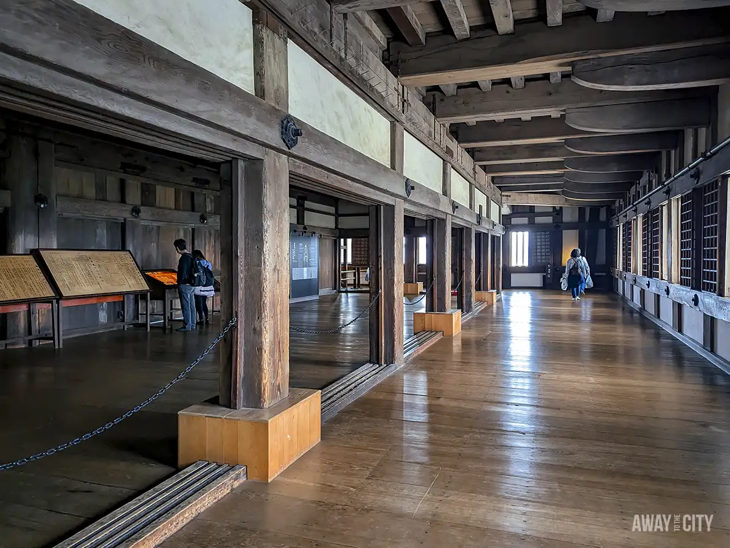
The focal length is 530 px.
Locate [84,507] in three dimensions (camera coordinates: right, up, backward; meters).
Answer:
(-1.27, -1.06, -2.38)

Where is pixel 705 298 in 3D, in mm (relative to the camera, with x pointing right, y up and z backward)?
(3590, -253, -5547)

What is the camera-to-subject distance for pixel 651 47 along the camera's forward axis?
13.5 feet

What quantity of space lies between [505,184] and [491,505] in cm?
1115

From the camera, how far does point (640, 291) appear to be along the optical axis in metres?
10.9

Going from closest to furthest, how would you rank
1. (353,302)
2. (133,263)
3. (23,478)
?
1. (23,478)
2. (133,263)
3. (353,302)

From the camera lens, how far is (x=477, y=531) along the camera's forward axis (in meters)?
2.18

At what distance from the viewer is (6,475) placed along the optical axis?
108 inches

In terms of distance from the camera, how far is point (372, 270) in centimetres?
516

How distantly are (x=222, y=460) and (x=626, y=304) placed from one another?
38.3 feet

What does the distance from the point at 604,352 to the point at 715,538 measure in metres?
4.32

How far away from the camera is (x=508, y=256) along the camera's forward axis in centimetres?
1853

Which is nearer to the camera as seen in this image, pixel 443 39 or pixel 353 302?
pixel 443 39

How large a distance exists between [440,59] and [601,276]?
561 inches

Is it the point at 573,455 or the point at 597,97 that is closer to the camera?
the point at 573,455

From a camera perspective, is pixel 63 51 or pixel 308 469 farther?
pixel 308 469

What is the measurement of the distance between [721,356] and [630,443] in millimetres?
3063

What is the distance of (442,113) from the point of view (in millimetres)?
6449

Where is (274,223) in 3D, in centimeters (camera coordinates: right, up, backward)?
(-51, 28, -293)

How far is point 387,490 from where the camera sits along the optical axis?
257cm

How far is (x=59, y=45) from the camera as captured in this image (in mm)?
1717

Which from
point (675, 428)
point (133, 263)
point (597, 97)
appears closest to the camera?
point (675, 428)

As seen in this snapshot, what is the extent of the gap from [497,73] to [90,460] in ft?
14.3
